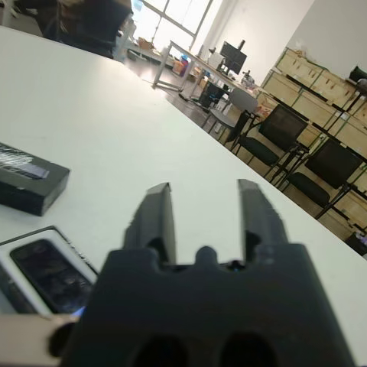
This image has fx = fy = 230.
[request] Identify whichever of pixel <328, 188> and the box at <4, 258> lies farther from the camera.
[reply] pixel <328, 188>
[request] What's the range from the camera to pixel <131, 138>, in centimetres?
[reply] 44.5 centimetres
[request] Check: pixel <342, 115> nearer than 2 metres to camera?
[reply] no
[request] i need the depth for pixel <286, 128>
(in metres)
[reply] 2.537 metres
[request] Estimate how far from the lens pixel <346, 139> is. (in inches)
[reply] 91.3 inches
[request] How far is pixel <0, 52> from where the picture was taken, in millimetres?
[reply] 480 millimetres
